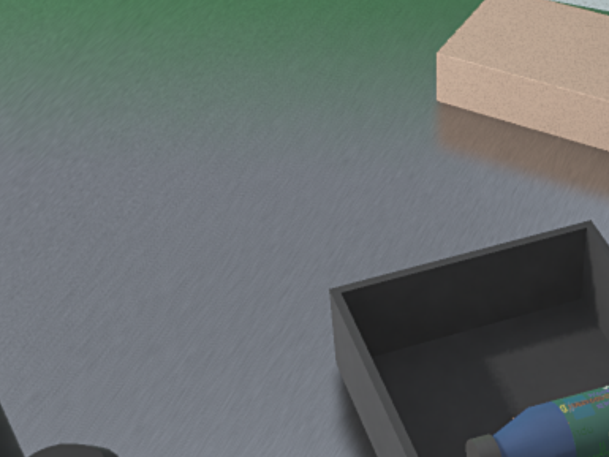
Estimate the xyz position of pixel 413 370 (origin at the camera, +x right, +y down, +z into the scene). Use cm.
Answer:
(7.9, 10.3, 98.4)

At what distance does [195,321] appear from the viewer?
3.429 ft

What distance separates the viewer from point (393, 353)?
99.9 centimetres

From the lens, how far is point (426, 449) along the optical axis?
3.043 ft

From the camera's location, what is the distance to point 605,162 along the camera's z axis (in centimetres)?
115.2

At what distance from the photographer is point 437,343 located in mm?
1002

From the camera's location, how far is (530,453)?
2.641 feet

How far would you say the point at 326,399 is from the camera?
3.197ft

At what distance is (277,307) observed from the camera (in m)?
1.05

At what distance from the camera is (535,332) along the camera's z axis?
1.00m
